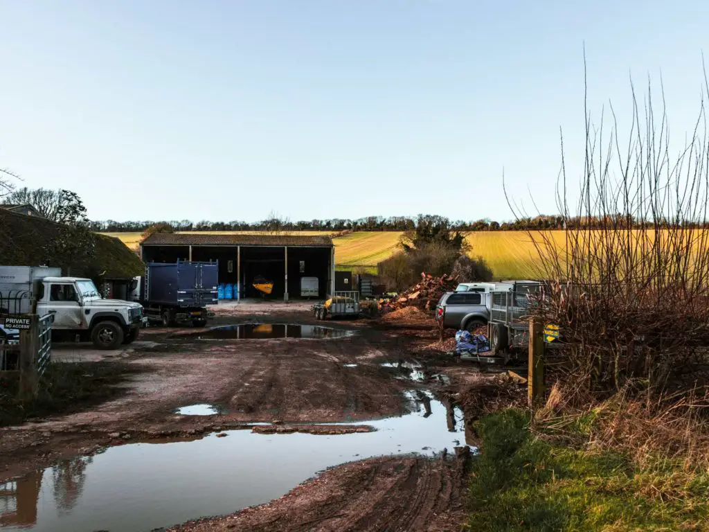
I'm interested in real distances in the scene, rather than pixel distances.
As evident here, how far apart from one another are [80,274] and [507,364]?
1280 inches

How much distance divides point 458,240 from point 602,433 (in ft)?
148

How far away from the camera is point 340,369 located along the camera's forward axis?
1395 centimetres

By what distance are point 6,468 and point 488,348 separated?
1096 centimetres

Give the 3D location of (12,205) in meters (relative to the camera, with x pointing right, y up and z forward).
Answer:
(-28.37, 5.03, 47.66)

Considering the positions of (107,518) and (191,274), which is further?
(191,274)

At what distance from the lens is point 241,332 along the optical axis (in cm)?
2370

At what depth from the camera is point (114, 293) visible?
28250mm

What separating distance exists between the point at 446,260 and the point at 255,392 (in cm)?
3668

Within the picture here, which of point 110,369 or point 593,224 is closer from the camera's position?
point 593,224

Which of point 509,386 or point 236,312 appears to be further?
point 236,312

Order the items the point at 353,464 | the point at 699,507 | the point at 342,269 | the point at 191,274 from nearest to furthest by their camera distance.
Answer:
1. the point at 699,507
2. the point at 353,464
3. the point at 191,274
4. the point at 342,269

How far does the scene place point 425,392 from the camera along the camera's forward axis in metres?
11.5

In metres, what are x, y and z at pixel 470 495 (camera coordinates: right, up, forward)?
(1.17, -2.31, 5.79)

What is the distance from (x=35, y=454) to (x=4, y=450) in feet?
1.40

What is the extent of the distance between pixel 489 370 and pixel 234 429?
7.05 m

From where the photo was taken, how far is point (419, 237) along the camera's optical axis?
52.0 m

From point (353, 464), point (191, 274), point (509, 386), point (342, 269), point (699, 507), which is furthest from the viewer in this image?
point (342, 269)

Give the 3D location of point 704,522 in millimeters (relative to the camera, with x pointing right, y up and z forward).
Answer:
(2856, -2093, 4684)

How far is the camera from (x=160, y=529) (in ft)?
16.9

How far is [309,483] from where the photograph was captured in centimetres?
632

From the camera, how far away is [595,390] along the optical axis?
786 cm

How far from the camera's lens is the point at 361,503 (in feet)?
18.5
